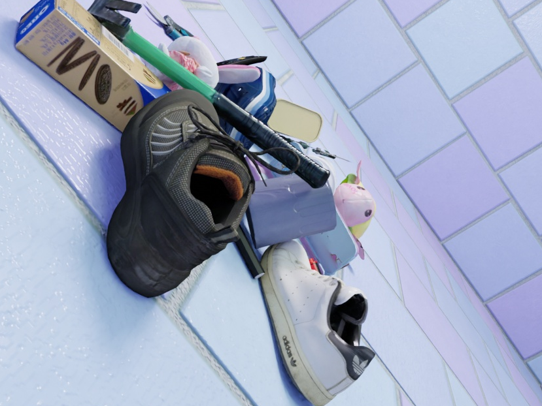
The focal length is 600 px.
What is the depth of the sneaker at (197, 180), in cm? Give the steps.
Edges: (116, 274), (246, 148)
True size across the line of sight ≈ 16.0 cm
Size in pixels = √((246 − 116)² + (274 − 148)²) = 181 px
Depth = focal length × true size ÷ size in pixels = 600 × 16.0 ÷ 181 = 53.0 cm
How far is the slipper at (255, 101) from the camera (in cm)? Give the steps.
Edges: (246, 65), (247, 148)
True size across the line of sight ≈ 13.1 cm
Size in pixels = √((247 − 246)² + (148 − 65)²) = 83 px
Depth = focal length × true size ÷ size in pixels = 600 × 13.1 ÷ 83 = 94.7 cm
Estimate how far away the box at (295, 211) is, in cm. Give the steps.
Edges: (325, 151), (326, 275)
True size across the line of sight ≈ 18.4 cm
Size in pixels = √((326 − 325)² + (275 − 151)²) = 124 px
Depth = focal length × true size ÷ size in pixels = 600 × 18.4 ÷ 124 = 89.0 cm
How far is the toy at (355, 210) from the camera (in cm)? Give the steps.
Edges: (358, 162), (363, 258)
True size across the line of sight ≈ 18.4 cm
Size in pixels = √((363 − 358)² + (258 − 162)²) = 96 px
Depth = focal length × true size ÷ size in pixels = 600 × 18.4 ÷ 96 = 115.0 cm
